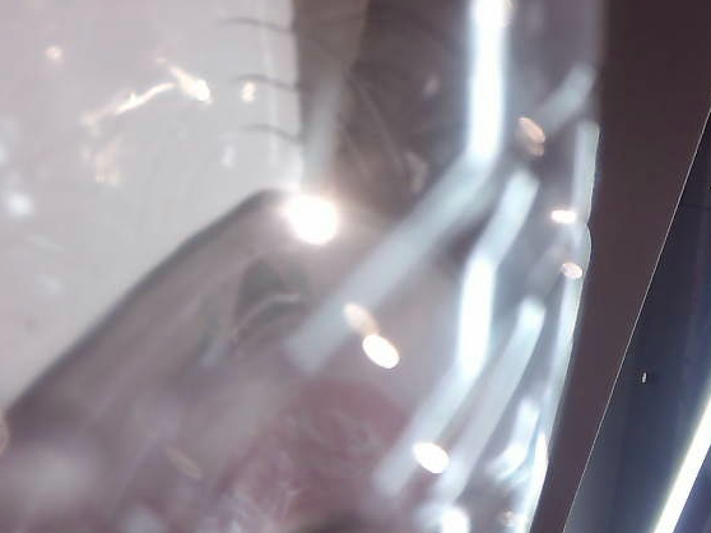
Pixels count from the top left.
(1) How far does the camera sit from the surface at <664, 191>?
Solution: 473 millimetres
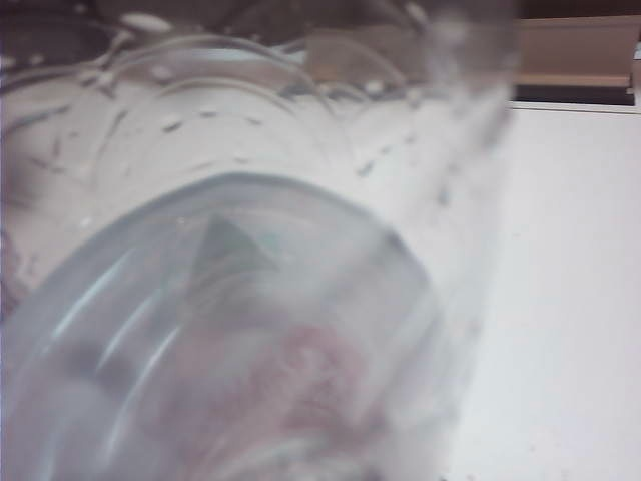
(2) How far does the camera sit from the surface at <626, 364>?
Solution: 191 millimetres
